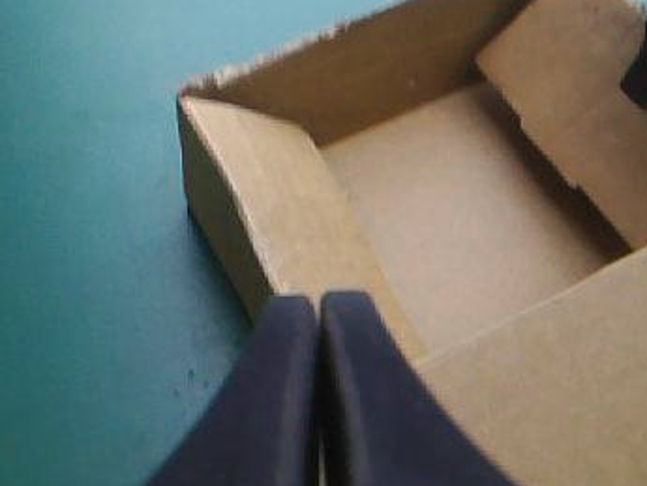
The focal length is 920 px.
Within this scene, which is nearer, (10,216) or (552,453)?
(552,453)

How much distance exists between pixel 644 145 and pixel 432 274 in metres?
0.142

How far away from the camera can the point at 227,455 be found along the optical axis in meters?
0.083

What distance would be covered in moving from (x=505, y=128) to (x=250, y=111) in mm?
191

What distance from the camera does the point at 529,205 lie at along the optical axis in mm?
589

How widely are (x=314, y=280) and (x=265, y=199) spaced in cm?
5.0

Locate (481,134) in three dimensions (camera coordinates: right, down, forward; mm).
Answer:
(106, -73, 619)

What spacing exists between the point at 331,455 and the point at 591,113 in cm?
47.9

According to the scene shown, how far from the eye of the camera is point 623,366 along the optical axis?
39.7 cm

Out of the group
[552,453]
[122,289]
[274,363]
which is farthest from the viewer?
[122,289]

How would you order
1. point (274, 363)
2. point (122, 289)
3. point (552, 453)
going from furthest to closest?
point (122, 289)
point (552, 453)
point (274, 363)

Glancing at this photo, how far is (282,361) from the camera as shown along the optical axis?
9.9 centimetres

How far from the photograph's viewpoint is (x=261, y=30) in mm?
676

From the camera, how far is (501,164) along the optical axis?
0.607m

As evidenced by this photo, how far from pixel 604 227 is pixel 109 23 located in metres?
0.379

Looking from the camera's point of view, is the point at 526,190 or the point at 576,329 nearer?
the point at 576,329

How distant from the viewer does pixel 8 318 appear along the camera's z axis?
54.4 cm

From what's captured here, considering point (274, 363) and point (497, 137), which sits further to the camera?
point (497, 137)

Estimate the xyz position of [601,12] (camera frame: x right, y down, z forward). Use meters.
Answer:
(0.161, -0.134, 0.531)

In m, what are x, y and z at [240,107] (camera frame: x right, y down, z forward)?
(-0.047, -0.076, 0.519)

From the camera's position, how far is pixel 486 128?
2.037 feet

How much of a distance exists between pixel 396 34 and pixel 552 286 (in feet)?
0.574

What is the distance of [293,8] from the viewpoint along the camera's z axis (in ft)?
2.267
